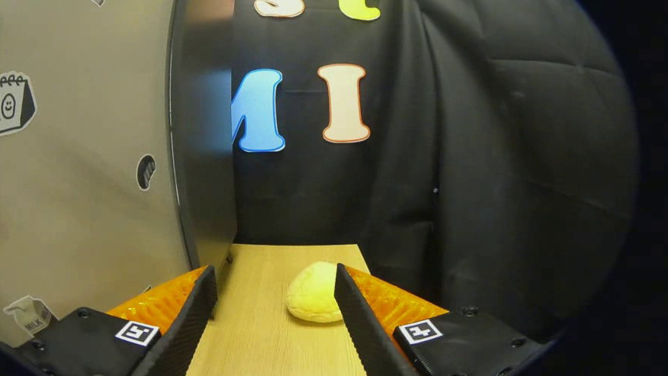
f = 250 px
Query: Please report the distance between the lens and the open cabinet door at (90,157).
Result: 11.8 cm.
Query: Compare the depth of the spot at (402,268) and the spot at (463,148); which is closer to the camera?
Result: The spot at (463,148).
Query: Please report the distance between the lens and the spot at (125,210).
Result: 16.9 cm.
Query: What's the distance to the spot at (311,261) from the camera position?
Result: 68.0 cm.
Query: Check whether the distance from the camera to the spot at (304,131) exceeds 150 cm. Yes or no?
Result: No.
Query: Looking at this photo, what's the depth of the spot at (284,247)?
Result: 75.6 cm.
